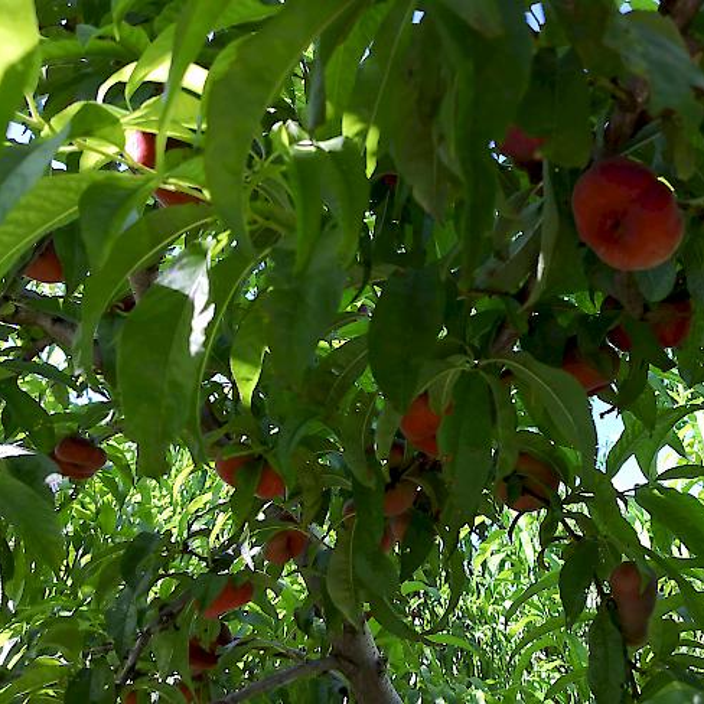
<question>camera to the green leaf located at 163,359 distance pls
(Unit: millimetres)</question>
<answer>It's 889 millimetres away.</answer>
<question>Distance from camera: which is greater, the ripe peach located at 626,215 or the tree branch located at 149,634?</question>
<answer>The tree branch.</answer>
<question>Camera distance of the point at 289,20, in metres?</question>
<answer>Roughly 0.806 metres.</answer>
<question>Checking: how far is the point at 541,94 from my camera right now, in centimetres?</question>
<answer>88.4 centimetres.</answer>
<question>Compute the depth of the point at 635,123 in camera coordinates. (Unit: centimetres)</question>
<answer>The camera is 97.6 centimetres from the point at 635,123.</answer>
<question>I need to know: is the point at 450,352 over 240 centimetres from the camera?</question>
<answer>No</answer>
